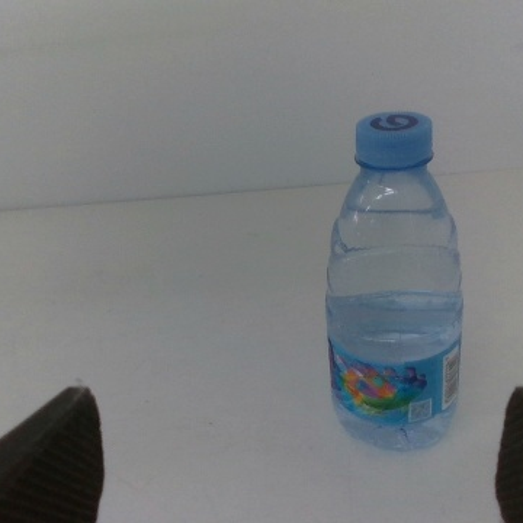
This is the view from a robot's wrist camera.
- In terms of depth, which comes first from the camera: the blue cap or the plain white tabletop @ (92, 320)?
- The blue cap.
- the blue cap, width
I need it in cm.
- 2.9 centimeters.
